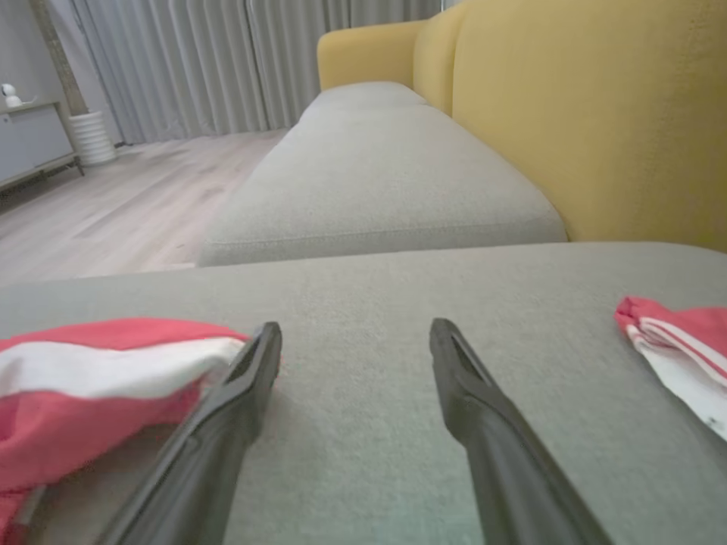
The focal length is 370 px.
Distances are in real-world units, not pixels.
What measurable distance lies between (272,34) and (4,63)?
1883 millimetres

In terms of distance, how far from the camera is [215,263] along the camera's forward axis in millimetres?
537

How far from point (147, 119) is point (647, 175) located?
4.000m

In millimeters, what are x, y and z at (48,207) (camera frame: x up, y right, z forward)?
(365, -1737, 1989)

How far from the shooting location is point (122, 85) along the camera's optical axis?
10.848 feet

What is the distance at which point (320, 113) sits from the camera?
1.394 m

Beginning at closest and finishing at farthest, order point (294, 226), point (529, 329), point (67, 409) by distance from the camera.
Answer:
point (67, 409) < point (529, 329) < point (294, 226)

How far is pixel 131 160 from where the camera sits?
285.8cm

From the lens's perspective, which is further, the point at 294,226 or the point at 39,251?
the point at 39,251

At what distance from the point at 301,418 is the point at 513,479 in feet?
0.481

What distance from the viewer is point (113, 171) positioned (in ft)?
8.471

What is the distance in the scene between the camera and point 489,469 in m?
0.067

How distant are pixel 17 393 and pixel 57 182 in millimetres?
3120

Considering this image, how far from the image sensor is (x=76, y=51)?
2959mm

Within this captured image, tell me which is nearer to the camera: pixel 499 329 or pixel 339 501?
pixel 339 501

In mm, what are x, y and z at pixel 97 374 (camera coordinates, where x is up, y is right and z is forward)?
(-41, -107, 143)

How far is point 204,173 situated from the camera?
2.279m
